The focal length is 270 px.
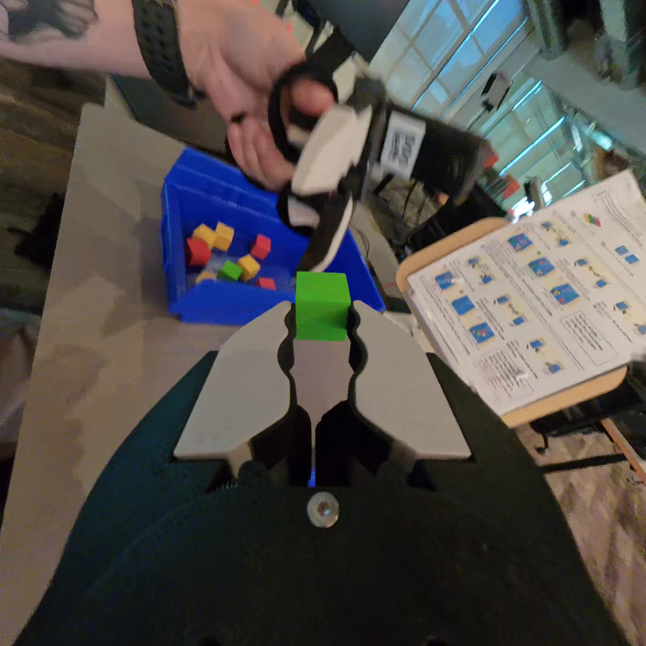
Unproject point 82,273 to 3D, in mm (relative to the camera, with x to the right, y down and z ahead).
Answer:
(-255, -53, 288)

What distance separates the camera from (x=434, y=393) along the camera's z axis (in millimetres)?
79

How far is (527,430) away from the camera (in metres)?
2.597

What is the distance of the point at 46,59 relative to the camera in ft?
0.667

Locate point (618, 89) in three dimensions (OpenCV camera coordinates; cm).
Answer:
(412.6, -325.8, 377.9)

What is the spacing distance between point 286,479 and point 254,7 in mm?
386

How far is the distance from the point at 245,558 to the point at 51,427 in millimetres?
268

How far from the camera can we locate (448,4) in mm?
4076

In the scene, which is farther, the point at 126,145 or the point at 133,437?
the point at 126,145

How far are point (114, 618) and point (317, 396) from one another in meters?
0.358

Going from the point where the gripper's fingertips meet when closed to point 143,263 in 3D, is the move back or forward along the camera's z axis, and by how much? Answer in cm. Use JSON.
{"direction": "forward", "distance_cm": 19.1}

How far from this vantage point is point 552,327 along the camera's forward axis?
0.442 m

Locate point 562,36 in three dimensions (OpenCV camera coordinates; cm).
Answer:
(362.5, -434.3, 410.4)

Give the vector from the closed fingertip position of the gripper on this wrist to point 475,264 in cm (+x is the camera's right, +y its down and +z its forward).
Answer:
(28.3, -10.0, 35.6)

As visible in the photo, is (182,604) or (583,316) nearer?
(182,604)

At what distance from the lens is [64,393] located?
230mm

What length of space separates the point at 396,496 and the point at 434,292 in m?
0.506

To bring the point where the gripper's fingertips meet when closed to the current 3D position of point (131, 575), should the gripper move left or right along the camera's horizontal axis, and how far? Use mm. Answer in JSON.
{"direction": "left", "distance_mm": 30}

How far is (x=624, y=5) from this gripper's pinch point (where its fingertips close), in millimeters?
5195

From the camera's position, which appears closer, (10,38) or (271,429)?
(271,429)

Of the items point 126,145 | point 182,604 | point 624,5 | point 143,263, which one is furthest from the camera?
point 624,5

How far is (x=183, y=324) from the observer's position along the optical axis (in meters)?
0.325

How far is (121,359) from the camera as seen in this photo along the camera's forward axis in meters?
0.268

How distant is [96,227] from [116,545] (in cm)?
39.2

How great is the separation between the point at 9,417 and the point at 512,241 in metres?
0.773

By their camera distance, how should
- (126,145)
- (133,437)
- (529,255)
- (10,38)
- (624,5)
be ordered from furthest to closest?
(624,5)
(529,255)
(126,145)
(10,38)
(133,437)

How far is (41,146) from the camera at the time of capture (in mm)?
1133
